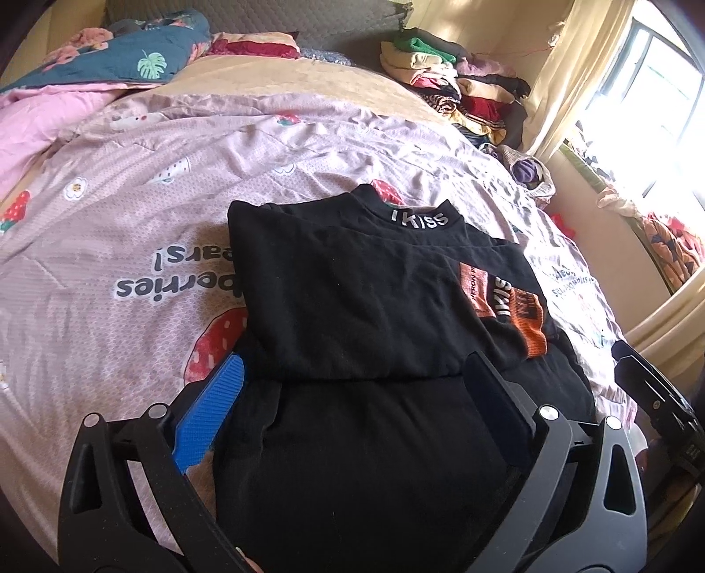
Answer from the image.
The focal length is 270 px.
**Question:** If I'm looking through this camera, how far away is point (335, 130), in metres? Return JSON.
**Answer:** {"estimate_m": 0.45}

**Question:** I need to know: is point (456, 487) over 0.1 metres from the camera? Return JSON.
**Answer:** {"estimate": true}

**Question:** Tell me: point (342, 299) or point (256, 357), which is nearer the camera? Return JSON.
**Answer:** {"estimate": "point (256, 357)"}

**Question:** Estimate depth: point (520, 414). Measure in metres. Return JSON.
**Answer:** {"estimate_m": 0.06}

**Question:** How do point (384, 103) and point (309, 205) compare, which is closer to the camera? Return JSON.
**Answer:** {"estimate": "point (309, 205)"}

